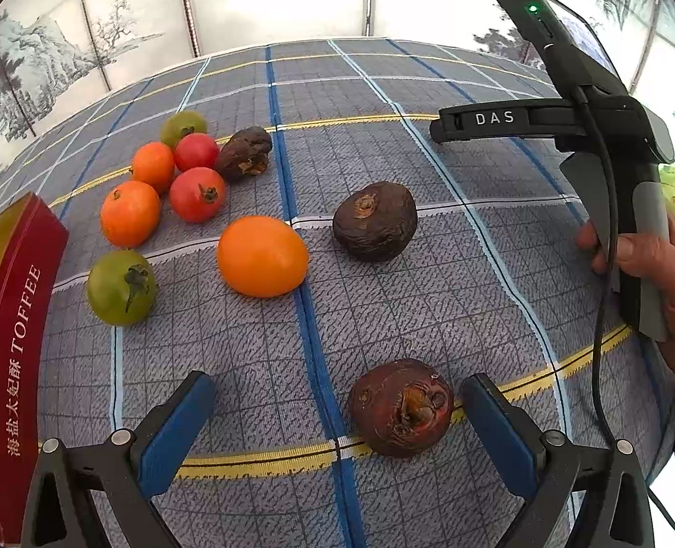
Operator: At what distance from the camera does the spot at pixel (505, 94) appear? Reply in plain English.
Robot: The distance from the camera to the spot at pixel (505, 94) is 28.0 cm.
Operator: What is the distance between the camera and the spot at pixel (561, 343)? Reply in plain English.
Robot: The depth of the spot at pixel (561, 343) is 11.2 cm.
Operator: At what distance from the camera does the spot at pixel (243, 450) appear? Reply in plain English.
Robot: The scene depth at the spot at pixel (243, 450) is 9.1 cm.
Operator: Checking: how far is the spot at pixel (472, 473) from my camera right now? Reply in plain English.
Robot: Looking through the camera, the spot at pixel (472, 473) is about 8.5 cm away.
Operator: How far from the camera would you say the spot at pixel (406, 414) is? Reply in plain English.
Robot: The spot at pixel (406, 414) is at a depth of 8.3 cm.
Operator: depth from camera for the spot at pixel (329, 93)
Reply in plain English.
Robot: The spot at pixel (329, 93) appears at a camera distance of 23.9 cm.
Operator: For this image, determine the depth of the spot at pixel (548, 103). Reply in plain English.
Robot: The camera is separated from the spot at pixel (548, 103) by 9.4 cm.
